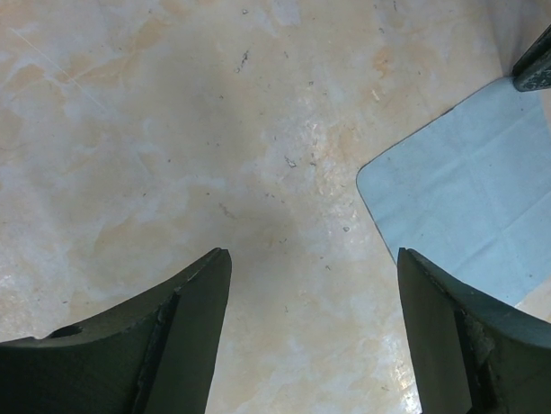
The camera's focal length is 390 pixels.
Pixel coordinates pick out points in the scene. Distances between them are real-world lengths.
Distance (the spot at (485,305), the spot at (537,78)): 18 cm
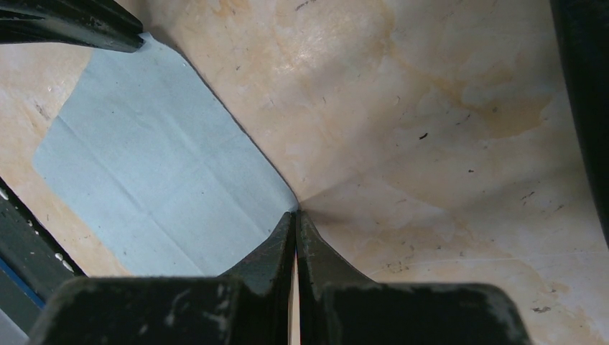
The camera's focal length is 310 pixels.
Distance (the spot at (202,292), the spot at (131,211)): 18 cm
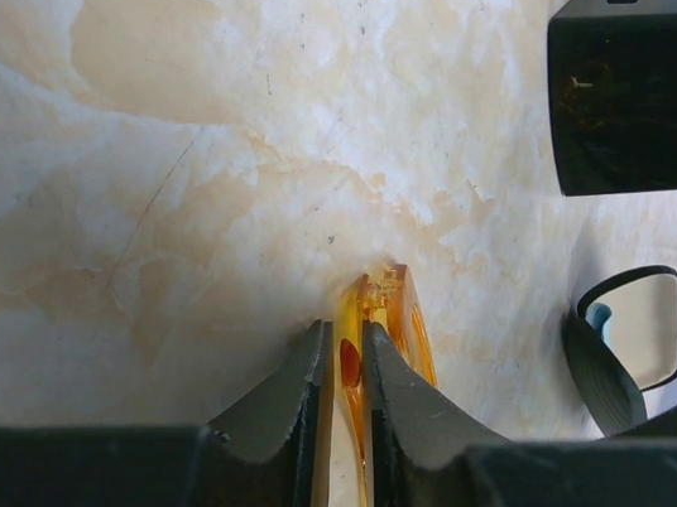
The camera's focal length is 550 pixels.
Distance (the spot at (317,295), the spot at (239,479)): 11 cm
